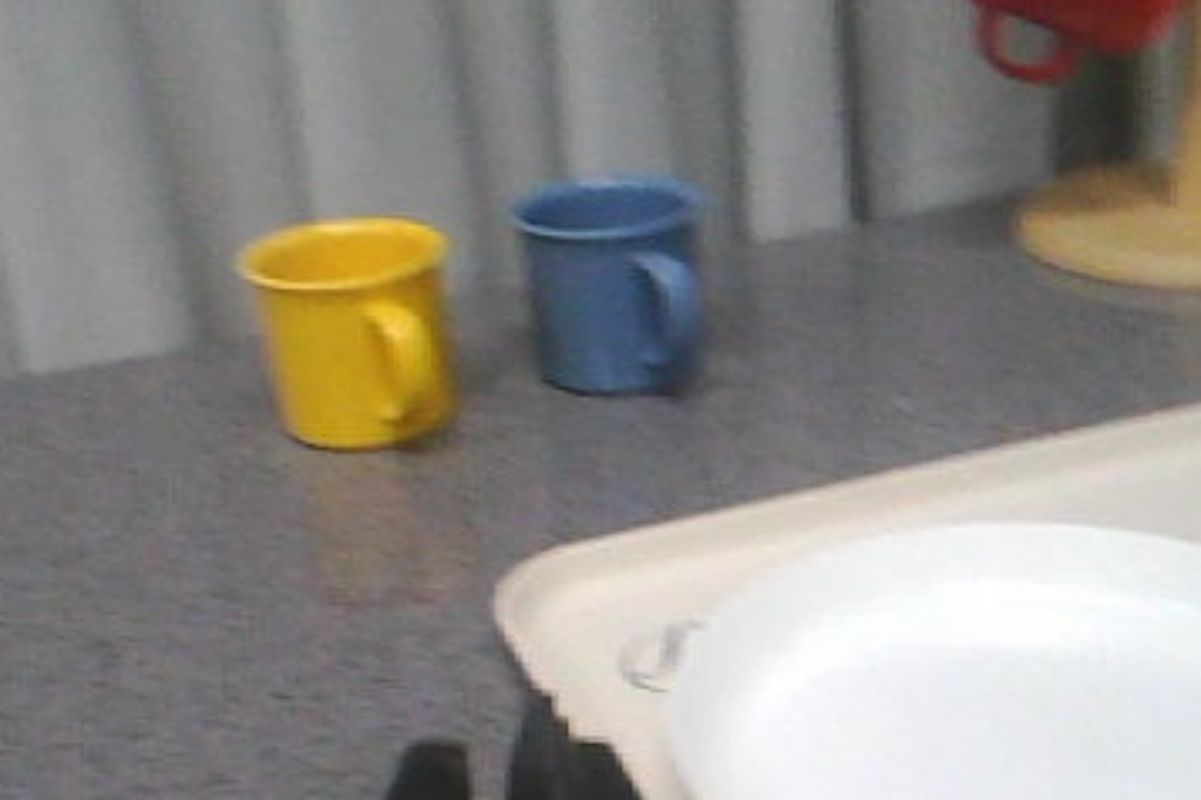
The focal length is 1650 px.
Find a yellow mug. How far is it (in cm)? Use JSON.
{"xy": [361, 364], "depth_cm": 59.5}
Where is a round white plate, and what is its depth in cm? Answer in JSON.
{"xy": [1071, 774], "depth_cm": 39.5}
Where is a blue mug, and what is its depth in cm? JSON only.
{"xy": [607, 240], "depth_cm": 60.7}
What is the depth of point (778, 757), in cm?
41.2
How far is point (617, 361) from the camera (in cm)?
63.2
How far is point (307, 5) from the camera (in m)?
0.702
